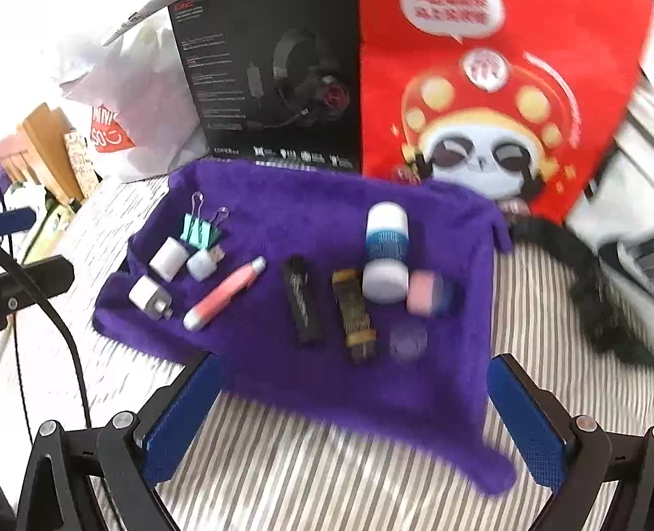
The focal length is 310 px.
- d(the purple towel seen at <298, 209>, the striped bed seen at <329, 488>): 25.4 centimetres
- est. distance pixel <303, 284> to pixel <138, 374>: 17.9 centimetres
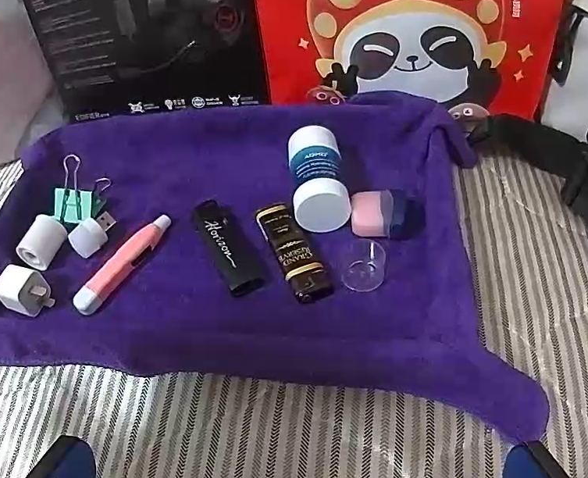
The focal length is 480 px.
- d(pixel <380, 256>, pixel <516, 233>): 10.2 centimetres
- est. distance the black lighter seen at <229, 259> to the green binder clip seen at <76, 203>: 14.4 centimetres
